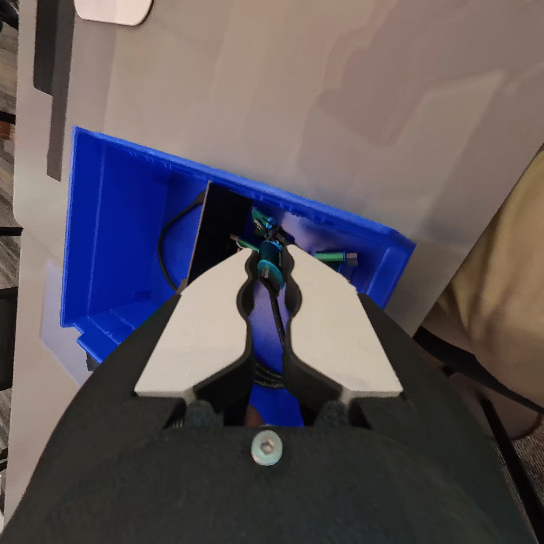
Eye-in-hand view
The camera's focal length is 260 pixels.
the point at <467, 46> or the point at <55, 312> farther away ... the point at <55, 312>
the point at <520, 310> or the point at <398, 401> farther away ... the point at <520, 310>
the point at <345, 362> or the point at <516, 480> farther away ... the point at <516, 480>
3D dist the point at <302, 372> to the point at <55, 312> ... 25.9 inches
